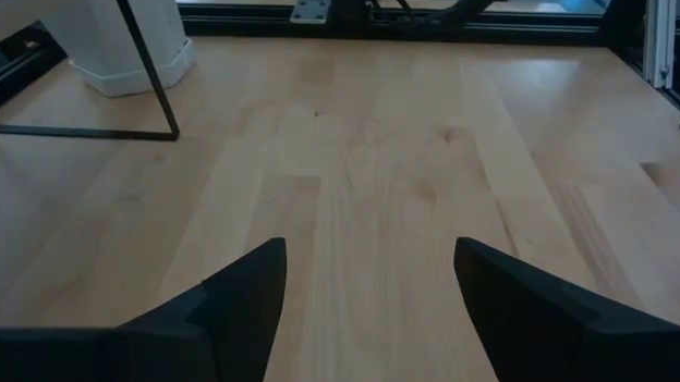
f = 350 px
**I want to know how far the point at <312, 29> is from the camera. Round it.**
It's about 48 centimeters away.

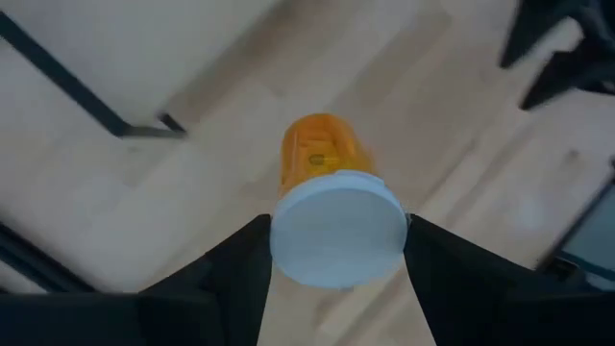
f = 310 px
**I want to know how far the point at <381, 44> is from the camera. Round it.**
It's about 41 centimeters away.

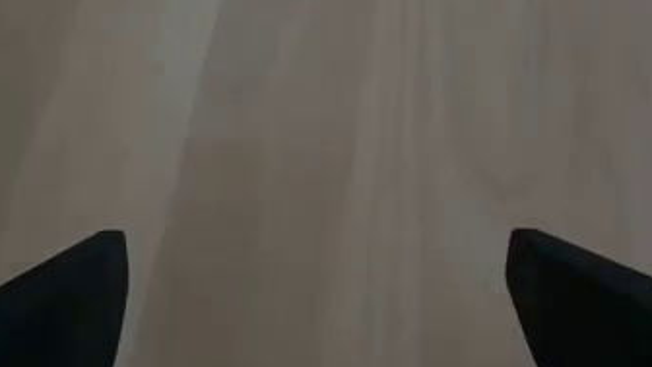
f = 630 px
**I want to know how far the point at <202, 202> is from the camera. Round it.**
It's about 17 centimeters away.

